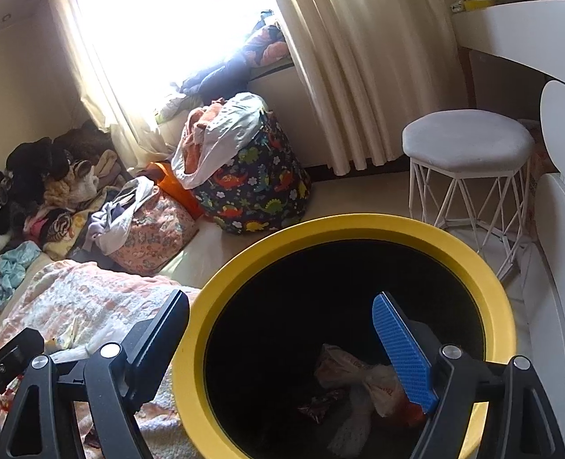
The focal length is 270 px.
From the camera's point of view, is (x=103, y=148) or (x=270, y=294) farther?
(x=103, y=148)

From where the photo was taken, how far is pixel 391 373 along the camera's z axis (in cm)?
29.2

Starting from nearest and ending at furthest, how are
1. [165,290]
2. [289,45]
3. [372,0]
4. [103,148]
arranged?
[165,290] → [372,0] → [289,45] → [103,148]

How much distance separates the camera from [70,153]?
135.4cm

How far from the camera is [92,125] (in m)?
1.59

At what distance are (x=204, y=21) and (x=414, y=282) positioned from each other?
1947 mm

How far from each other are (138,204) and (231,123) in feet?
2.31

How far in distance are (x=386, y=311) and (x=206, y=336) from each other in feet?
0.57

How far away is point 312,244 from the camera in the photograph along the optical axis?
0.29 meters

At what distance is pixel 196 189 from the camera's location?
1177mm

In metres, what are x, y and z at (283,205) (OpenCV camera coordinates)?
(0.003, -0.104, 1.194)

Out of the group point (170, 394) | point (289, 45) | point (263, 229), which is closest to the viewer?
point (170, 394)

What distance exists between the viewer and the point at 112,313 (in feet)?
1.14

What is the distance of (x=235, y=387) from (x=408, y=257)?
21.3 cm

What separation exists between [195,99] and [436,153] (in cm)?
136.8

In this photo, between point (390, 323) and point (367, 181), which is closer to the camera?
point (390, 323)

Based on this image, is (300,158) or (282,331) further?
(300,158)

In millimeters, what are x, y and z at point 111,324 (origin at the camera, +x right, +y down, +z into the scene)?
(-247, 139, 324)

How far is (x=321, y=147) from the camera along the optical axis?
1290mm

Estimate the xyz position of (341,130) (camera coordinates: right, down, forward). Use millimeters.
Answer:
(256, -424, 1102)

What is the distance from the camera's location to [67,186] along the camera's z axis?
1.31 metres

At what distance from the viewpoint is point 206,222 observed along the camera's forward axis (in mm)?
1619

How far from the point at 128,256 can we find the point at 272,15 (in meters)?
1.46
